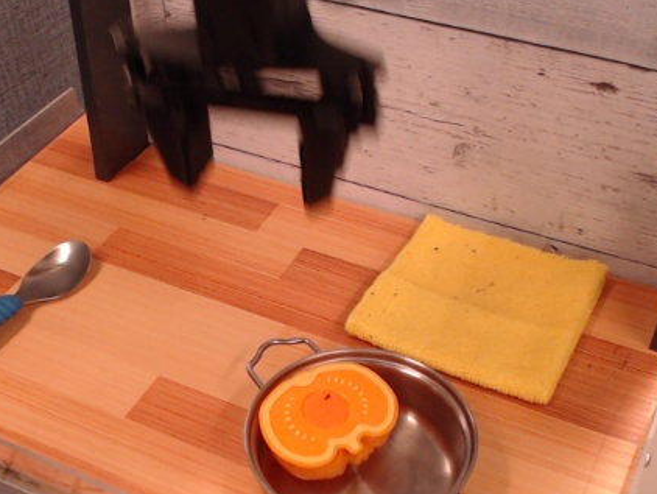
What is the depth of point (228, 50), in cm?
33.9
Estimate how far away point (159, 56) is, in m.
0.353
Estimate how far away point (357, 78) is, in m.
0.338
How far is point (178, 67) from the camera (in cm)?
36.8
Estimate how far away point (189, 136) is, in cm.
38.3
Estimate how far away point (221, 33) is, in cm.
33.4
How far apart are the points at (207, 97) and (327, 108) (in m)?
0.049
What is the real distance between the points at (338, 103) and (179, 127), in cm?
6.5
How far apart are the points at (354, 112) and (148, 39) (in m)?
0.083
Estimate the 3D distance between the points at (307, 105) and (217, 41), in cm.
4.3
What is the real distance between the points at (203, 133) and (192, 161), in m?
0.015
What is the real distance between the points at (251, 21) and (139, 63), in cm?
6.0
